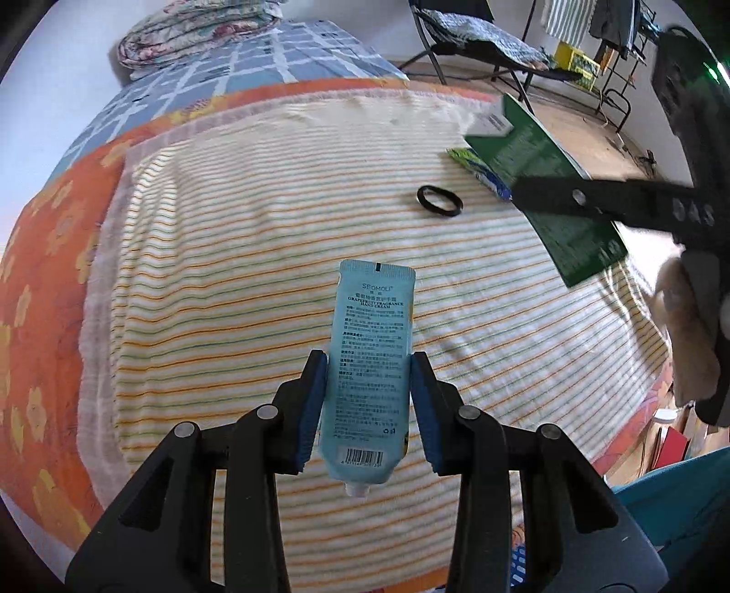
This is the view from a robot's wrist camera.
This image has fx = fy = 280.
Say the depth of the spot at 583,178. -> 8.6 cm.
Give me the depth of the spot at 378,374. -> 11.2 cm.
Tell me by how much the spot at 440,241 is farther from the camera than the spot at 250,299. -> 3.8 cm.
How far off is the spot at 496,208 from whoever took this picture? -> 24.5 cm.
